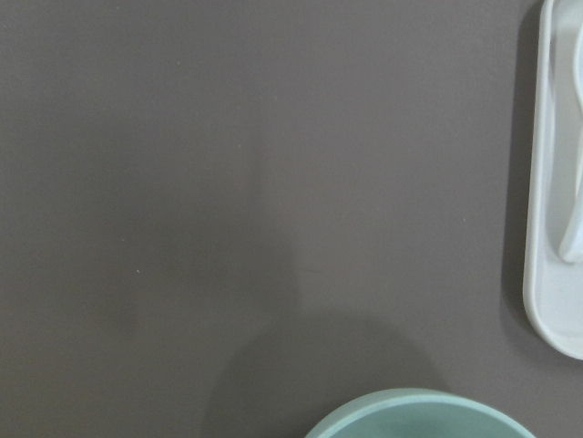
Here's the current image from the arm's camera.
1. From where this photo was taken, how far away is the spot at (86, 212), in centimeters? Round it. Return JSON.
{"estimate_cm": 22}
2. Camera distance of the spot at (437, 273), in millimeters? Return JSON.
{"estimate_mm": 232}
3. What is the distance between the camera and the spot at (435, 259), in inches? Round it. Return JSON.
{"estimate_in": 9}
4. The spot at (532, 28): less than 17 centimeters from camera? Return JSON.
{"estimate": false}
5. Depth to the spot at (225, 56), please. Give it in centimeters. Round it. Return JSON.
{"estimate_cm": 23}
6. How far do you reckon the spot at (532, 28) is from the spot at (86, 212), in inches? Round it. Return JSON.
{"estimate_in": 11}
